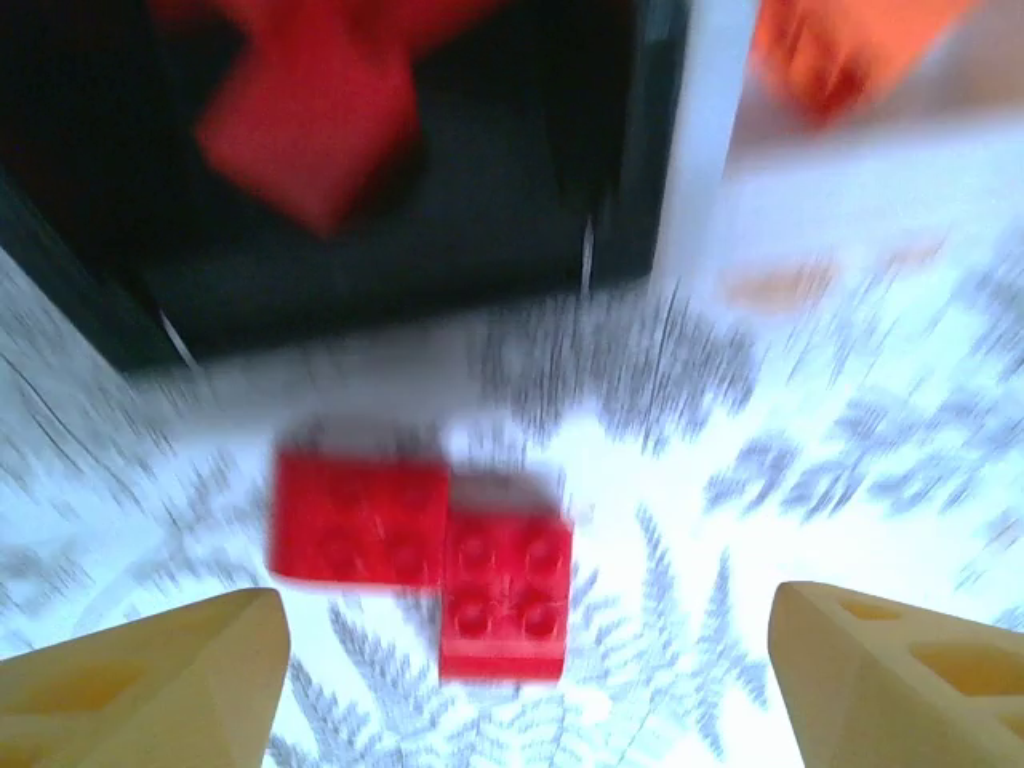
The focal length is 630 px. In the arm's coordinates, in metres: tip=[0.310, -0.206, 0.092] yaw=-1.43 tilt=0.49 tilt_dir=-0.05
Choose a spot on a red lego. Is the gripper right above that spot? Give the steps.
Red lego: at (506, 560)
Where the gripper would land: (503, 530)
Gap right in the image ≈ 0.001 m
Gap up in the image ≈ -0.007 m
Image right, in the arm's axes = (cos(yaw), sin(yaw)) = (cos(-1.43), sin(-1.43)) = (0.140, -0.990)
Image up, in the arm's axes = (-sin(yaw), cos(yaw)) = (0.990, 0.140)
Move = gap right × image right + gap up × image up = 0.001 × (0.140, -0.990) + (-0.007) × (0.990, 0.140) = (-0.007, -0.002) m
Target = tip + move = (0.310, -0.206) + (-0.007, -0.002) = (0.303, -0.208) m
Distance to move = √((-0.007)² + (-0.002)²) = 0.007 m
Lined up (within 0.02 m)? 0.007 < 0.02, so yes
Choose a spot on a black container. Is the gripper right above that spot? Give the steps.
Black container: at (130, 215)
Where the gripper would land: (503, 530)
Gap right in the image ≈ -0.080 m
Gap up in the image ≈ 0.073 m
Image right, in the arm's axes = (cos(yaw), sin(yaw)) = (cos(-1.43), sin(-1.43)) = (0.140, -0.990)
Image up, in the arm's axes = (-sin(yaw), cos(yaw)) = (0.990, 0.140)
Move = gap right × image right + gap up × image up = -0.080 × (0.140, -0.990) + 0.073 × (0.990, 0.140) = (0.061, 0.089) m
Target = tip + move = (0.310, -0.206) + (0.061, 0.089) = (0.371, -0.117) m
Distance to move = √(0.061² + 0.089²) = 0.108 m
Lined up (within 0.02 m)? 0.108 ≥ 0.02, so no
